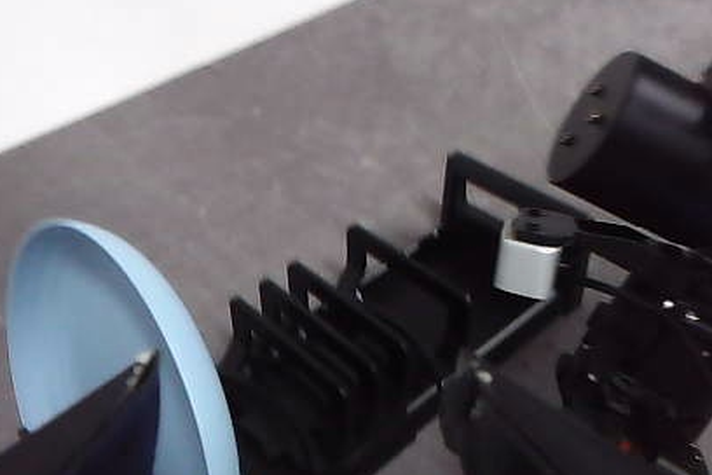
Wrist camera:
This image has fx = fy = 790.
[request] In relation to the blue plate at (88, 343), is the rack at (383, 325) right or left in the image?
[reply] right
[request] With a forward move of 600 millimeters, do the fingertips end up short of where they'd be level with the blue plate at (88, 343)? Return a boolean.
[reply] false
